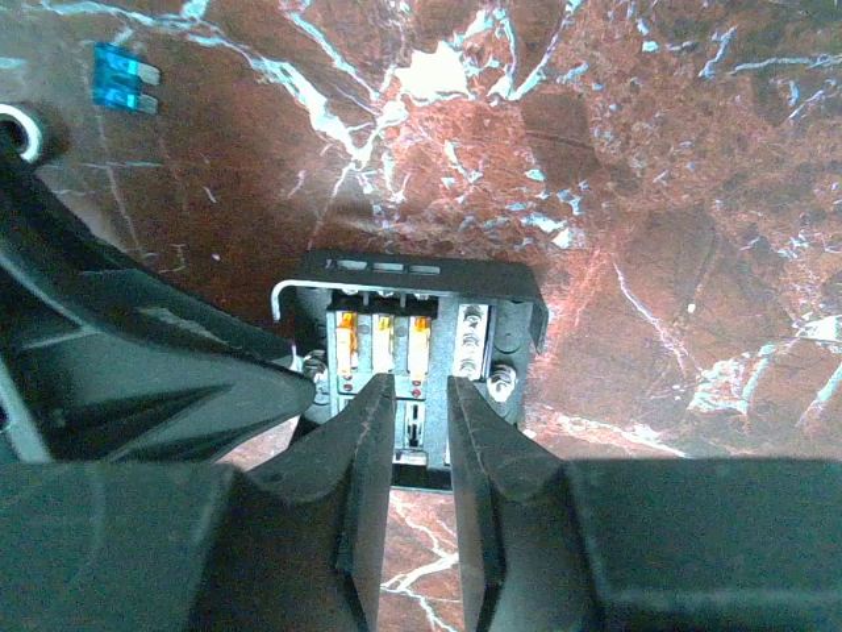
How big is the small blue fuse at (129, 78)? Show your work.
Physical size ≈ 1.9 cm
Edges: (94, 74), (157, 82)
Apparent size = sqrt((157 - 94)^2 + (82 - 74)^2) = 64 px
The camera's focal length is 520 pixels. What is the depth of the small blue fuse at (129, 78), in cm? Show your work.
Distance from the camera = focal length * physical size / apparent size = 520 * 1.9 / 64 = 15.4 cm
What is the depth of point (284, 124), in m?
0.169
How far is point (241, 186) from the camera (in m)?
0.180
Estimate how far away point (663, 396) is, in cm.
20.9
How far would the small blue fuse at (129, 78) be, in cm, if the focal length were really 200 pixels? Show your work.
Distance from the camera = focal length * physical size / apparent size = 200 * 1.9 / 64 = 5.9 cm
